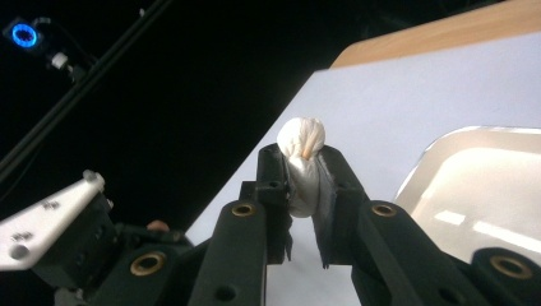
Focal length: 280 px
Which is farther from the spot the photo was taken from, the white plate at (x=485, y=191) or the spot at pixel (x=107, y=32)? spot at pixel (x=107, y=32)
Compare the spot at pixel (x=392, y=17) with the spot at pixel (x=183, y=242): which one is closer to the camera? spot at pixel (x=183, y=242)
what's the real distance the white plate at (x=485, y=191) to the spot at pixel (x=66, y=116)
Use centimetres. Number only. 109.7
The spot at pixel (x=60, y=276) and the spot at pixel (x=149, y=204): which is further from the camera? spot at pixel (x=149, y=204)
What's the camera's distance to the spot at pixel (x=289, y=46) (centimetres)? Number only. 115.1
